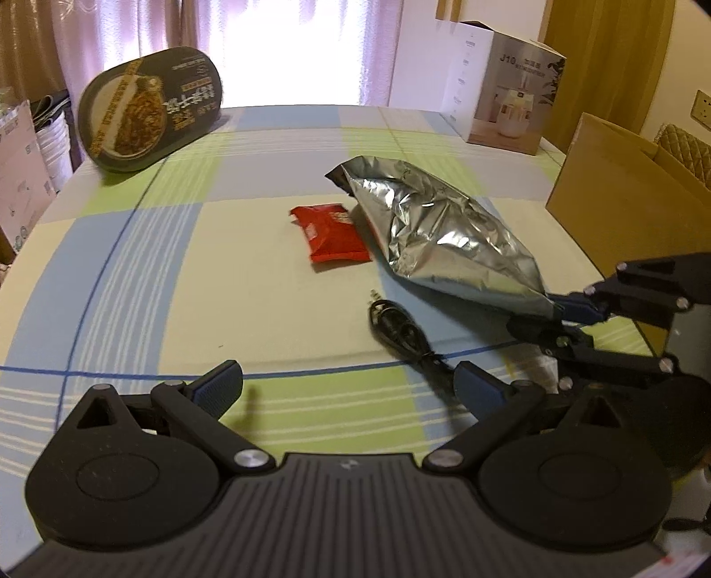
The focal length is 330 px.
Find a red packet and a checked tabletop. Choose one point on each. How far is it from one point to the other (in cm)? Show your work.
Red packet: pixel (333, 236), depth ≈ 23.5 cm
Checked tabletop: pixel (249, 276), depth ≈ 22.4 cm
Gap in the image plane ≈ 6.5 cm
Depth gap = 23.5 - 22.4 = 1.1 cm
Straight-line distance = sqrt(gap in the image plane^2 + depth gap^2) = sqrt(6.5^2 + 1.1^2) = 6.6 cm
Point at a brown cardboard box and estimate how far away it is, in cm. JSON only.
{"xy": [622, 200], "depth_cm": 22.6}
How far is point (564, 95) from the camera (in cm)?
51.9
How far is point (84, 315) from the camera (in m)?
0.181
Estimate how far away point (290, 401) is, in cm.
16.8
